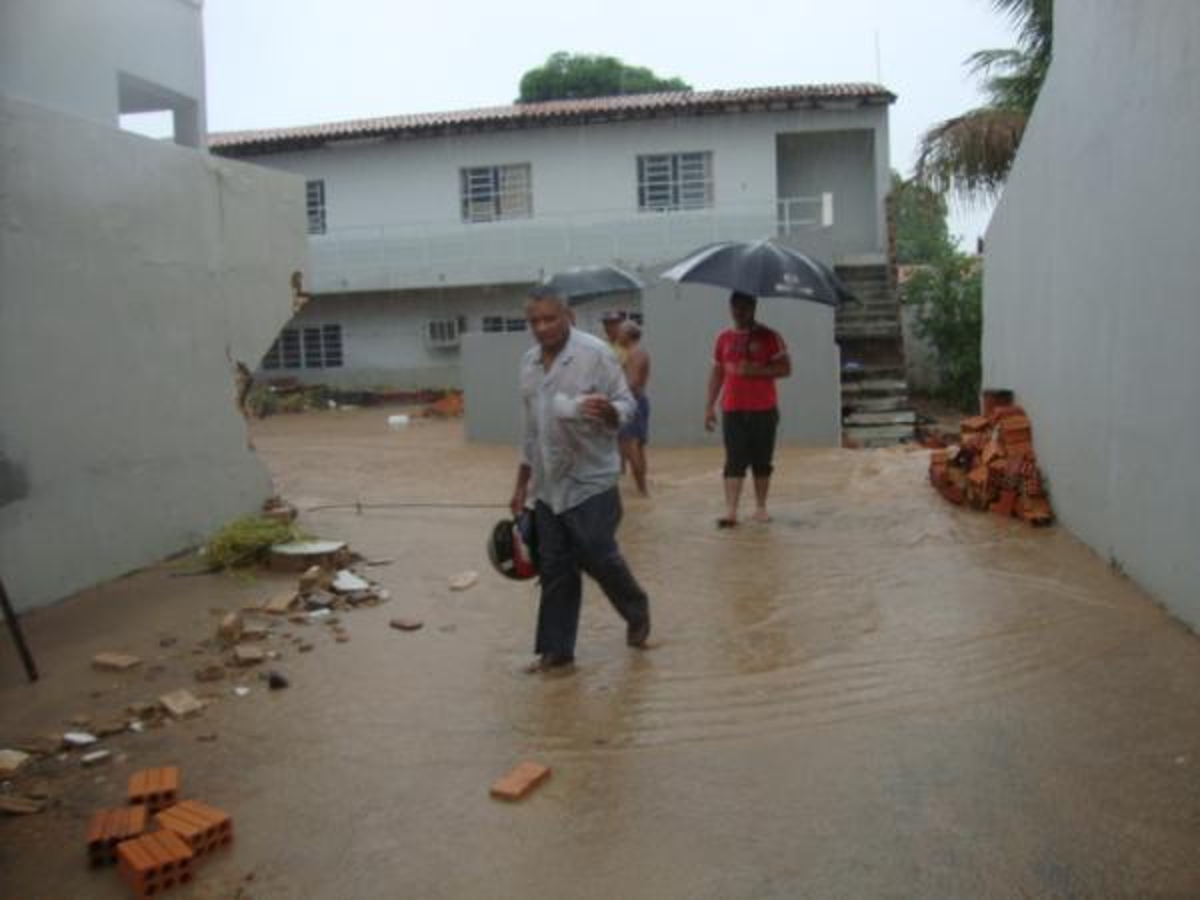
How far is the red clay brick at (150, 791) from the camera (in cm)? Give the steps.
Edge pixels: (126, 788), (180, 788)
True size: about 17.8 cm
Size in the image = 180 - 126 = 54 px
Focal length: about 1140 px
Distance = focal length * true size / size in the image = 1140 * 17.8 / 54 = 375.8 cm
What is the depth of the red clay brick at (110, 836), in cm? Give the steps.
Edge pixels: (89, 863), (146, 807)
True size: about 24.8 cm
Size in the image = sqrt((146 - 89)^2 + (863 - 807)^2) = 80 px
Distance = focal length * true size / size in the image = 1140 * 24.8 / 80 = 353.4 cm
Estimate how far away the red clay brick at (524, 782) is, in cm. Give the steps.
Edge pixels: (496, 799), (545, 764)
True size: about 20.1 cm
Size in the image = sqrt((545 - 496)^2 + (799 - 764)^2) = 60 px
Distance = focal length * true size / size in the image = 1140 * 20.1 / 60 = 381.9 cm
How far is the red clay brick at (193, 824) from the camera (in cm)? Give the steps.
Edge pixels: (172, 803), (227, 844)
True size: about 21.4 cm
Size in the image = sqrt((227 - 172)^2 + (844 - 803)^2) = 69 px
Distance = focal length * true size / size in the image = 1140 * 21.4 / 69 = 353.6 cm
